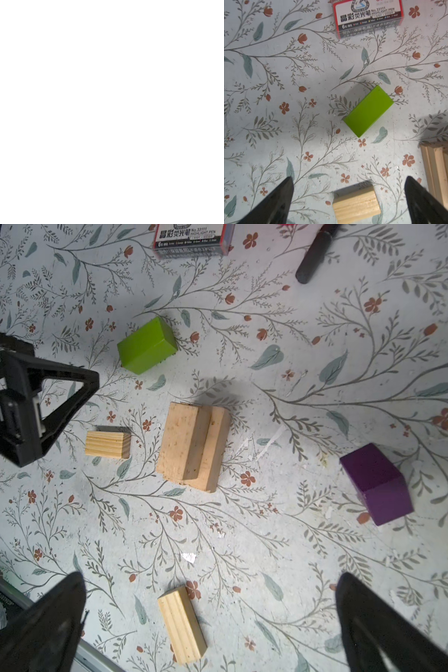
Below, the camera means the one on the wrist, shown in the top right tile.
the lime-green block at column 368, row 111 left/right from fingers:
right 2.6 cm
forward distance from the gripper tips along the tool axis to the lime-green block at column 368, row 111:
7.8 cm
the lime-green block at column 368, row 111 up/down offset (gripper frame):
up 1.8 cm
